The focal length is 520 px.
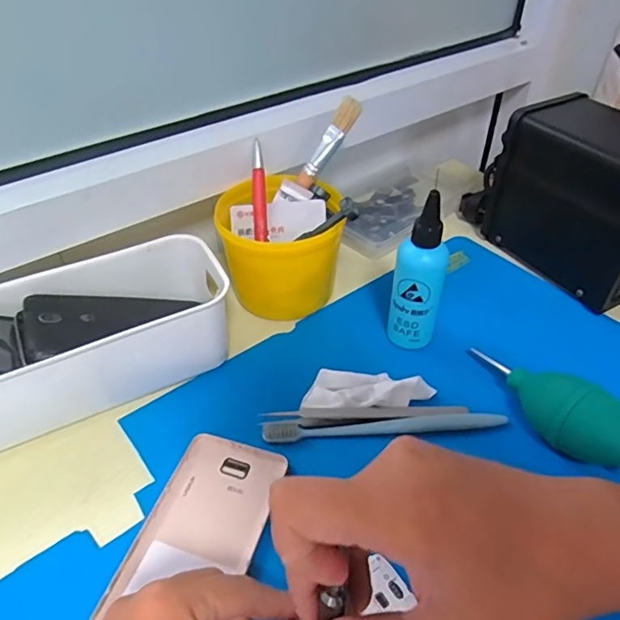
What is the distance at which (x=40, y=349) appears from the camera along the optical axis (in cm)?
35.1

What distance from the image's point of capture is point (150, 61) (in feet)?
3.29

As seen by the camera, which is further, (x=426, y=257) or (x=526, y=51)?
(x=526, y=51)

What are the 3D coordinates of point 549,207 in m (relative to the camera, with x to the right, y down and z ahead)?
(0.214, -0.092, 0.461)

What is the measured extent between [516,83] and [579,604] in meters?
0.64

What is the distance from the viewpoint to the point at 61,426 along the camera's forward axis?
1.247 feet

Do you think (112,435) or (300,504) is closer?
(300,504)

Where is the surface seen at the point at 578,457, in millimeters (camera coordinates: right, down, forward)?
(180, 99, 346)

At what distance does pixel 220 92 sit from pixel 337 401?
2.819 feet

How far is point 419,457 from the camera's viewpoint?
0.665ft

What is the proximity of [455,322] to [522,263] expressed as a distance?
120mm

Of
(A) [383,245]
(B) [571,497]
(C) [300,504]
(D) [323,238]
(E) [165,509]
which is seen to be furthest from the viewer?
(A) [383,245]

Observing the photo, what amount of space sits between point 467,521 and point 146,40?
105.0cm

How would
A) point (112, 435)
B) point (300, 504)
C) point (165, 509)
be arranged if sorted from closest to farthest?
point (300, 504) → point (165, 509) → point (112, 435)

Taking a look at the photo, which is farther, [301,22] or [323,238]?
[301,22]

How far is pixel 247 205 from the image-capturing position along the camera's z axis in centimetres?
46.3

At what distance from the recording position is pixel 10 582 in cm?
30.5

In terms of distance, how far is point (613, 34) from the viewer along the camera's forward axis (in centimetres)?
59.9

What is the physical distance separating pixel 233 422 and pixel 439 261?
196 mm

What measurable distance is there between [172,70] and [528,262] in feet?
2.70

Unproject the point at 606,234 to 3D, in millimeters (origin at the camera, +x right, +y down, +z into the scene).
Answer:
(247, -63, 429)

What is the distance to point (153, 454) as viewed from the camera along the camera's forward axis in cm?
36.4

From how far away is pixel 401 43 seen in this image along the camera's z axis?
827 mm
